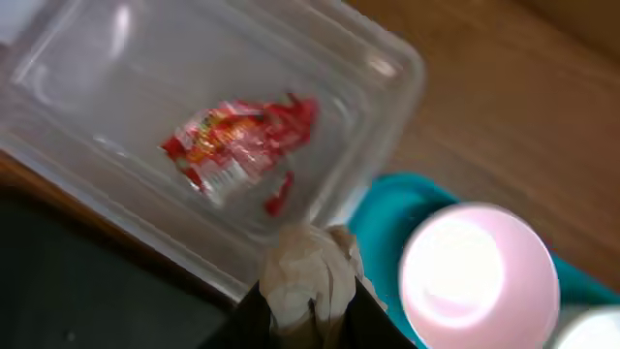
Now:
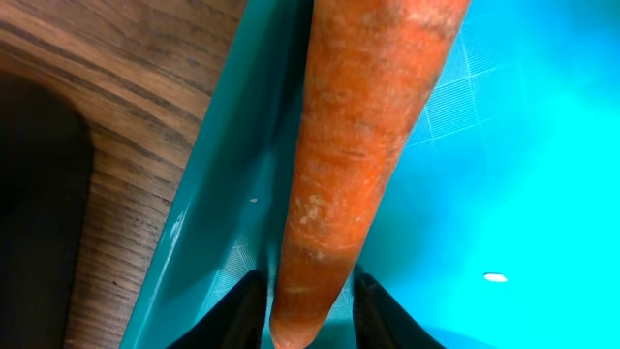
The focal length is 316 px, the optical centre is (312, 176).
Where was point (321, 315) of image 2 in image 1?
out of view
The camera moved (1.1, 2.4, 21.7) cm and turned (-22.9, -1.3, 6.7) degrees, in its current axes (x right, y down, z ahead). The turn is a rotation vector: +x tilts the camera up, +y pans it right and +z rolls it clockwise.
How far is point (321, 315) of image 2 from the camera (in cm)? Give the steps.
Same point in image 1: out of view, so can't triangulate
Estimated depth ~ 8.4 cm
